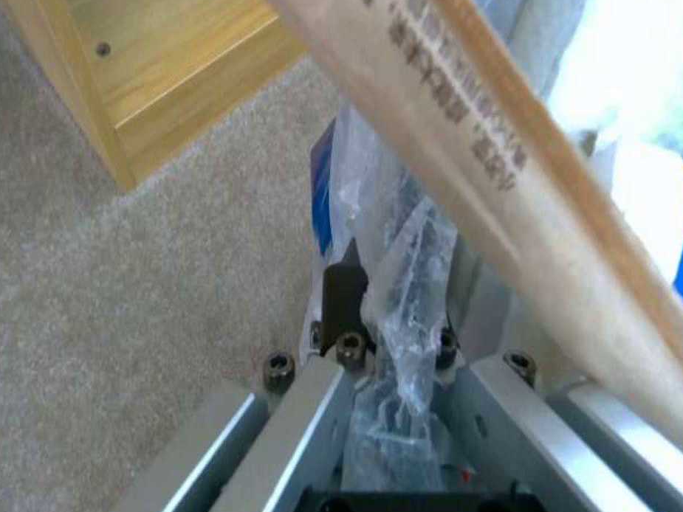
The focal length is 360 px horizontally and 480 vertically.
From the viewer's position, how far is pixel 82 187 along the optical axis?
1.376 ft

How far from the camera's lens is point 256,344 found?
1.380ft

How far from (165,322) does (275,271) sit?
0.437 feet

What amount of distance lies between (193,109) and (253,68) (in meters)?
0.092

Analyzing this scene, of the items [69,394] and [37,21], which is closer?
[37,21]

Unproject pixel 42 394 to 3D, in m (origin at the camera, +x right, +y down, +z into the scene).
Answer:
(-0.301, 0.105, 0.353)

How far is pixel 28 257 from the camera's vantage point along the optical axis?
384 mm

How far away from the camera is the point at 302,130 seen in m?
0.515

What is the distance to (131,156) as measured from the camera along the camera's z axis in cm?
39.8

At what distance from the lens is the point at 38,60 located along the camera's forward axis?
43.0 cm

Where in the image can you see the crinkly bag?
(399, 286)

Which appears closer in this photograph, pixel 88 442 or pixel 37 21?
pixel 37 21

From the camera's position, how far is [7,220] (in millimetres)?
389

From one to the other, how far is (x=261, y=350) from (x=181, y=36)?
11.18 inches

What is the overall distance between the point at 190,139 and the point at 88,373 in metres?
0.236

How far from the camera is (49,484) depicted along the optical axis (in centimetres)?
33.5

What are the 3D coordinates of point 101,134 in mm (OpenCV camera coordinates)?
(-242, -92, 357)

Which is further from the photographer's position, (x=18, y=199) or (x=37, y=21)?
(x=18, y=199)
